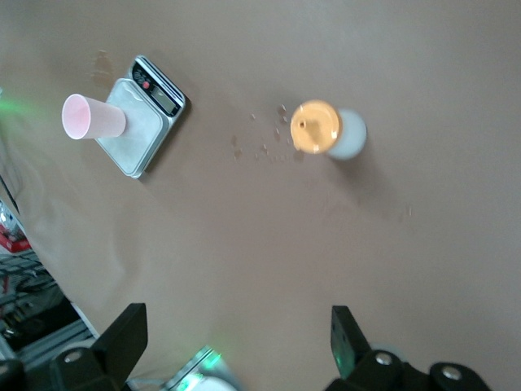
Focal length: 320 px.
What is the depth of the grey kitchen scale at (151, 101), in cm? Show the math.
True span ≈ 19.7 cm
Opposite edges: (110, 156), (164, 74)
Apparent span = √((164 − 110)² + (156 − 74)²) = 98 px
Distance from the camera = focal length × true span / apparent span = 320 × 19.7 / 98 = 64.3 cm
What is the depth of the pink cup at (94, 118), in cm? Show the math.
True span ≈ 6.5 cm
Opposite edges: (94, 99), (94, 138)
Apparent span = 138 − 99 = 39 px
Distance from the camera = focal length × true span / apparent span = 320 × 6.5 / 39 = 53.3 cm
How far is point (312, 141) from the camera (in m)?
0.332
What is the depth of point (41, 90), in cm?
75.2
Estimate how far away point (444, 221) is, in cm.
43.2
